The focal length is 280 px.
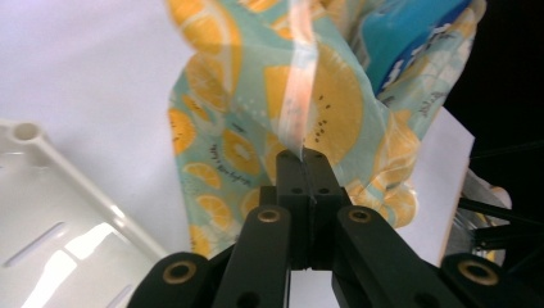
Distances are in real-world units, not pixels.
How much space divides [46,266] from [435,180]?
41.3 cm

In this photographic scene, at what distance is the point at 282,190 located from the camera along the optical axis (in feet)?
0.274

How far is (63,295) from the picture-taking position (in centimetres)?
17.6

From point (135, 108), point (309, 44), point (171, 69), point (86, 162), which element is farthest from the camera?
point (171, 69)

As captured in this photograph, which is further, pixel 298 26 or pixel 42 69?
pixel 42 69

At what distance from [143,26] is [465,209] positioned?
1.644 meters

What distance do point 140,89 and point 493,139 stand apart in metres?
1.403

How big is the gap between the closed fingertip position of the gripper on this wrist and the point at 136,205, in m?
0.156

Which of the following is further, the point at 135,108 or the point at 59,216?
the point at 135,108

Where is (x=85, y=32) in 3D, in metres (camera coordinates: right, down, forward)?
(-0.171, -0.111, 0.253)

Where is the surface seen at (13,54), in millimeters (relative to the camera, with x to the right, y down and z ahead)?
(-207, -80, 221)

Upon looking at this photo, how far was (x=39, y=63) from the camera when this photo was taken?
0.743ft

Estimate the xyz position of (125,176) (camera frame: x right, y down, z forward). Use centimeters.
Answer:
(-11.6, 1.8, 21.9)

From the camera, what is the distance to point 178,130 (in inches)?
9.44

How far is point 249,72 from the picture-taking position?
0.095 meters

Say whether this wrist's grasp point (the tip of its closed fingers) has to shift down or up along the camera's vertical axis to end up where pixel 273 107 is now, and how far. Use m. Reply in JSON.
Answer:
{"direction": "up", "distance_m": 0.024}

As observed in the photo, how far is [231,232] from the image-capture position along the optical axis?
0.705 ft

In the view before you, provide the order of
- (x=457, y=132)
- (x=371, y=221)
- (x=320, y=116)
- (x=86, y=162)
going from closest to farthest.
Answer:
(x=371, y=221) → (x=320, y=116) → (x=86, y=162) → (x=457, y=132)

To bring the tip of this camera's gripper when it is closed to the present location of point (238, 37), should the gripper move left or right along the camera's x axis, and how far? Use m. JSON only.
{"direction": "left", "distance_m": 0.021}

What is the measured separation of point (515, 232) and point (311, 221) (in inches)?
63.19

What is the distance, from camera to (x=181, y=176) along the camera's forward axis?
0.233m

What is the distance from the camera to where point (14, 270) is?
0.172m

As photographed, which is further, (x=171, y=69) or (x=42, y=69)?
(x=171, y=69)

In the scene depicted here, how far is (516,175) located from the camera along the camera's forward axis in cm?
132.7

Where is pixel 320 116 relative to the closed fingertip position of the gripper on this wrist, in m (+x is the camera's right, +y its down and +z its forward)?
(0.010, -0.023, 0.002)

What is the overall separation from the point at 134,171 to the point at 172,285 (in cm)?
19.4

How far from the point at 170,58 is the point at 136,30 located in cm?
4.3
